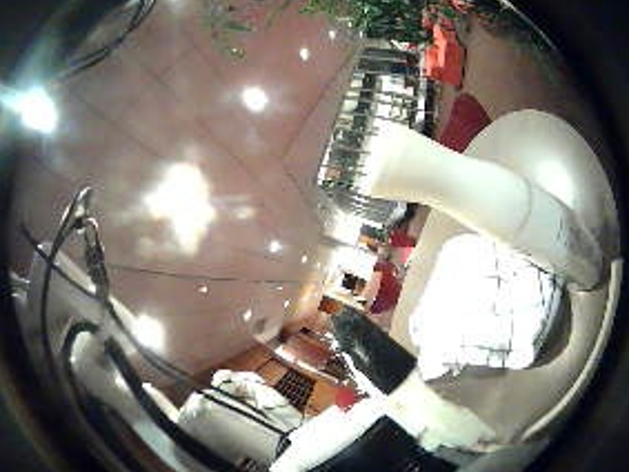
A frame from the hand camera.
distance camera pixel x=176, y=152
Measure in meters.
Around 1.423 m.
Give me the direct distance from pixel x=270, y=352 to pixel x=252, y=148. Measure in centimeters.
Around 498.9 cm.
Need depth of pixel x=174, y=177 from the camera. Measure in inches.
Around 59.6 in.
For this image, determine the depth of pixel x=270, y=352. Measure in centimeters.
Around 410.0 cm.
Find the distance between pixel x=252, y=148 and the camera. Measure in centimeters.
Around 238.1 cm.
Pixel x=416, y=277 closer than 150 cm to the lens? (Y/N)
Y.
